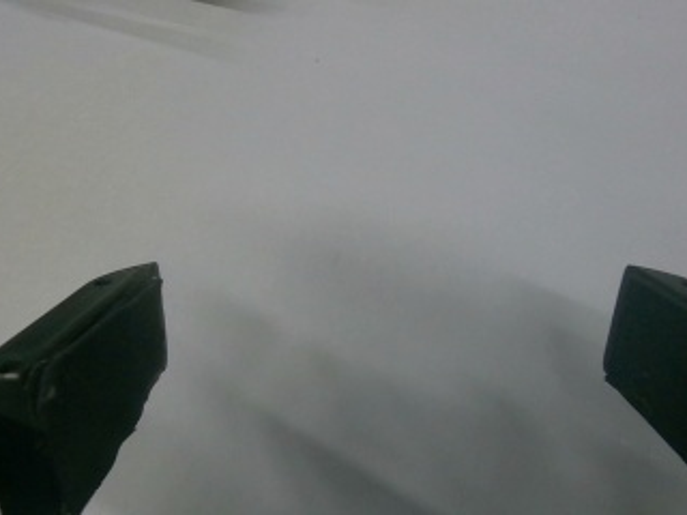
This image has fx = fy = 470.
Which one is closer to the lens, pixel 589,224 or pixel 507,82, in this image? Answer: Pixel 589,224.
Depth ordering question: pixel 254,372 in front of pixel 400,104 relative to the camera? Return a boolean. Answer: True
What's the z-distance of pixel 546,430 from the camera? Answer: 11.4 centimeters.
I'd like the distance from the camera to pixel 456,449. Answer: 11.3 centimeters.
